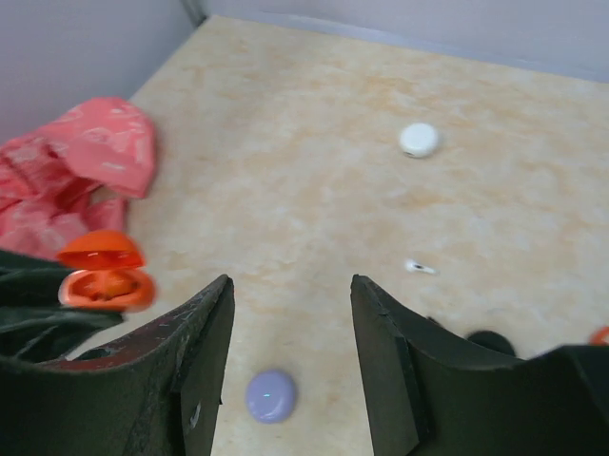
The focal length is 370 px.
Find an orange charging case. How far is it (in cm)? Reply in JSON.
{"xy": [108, 282], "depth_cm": 19.8}
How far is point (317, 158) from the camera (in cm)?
51.4
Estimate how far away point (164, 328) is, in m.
0.090
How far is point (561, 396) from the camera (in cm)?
3.7
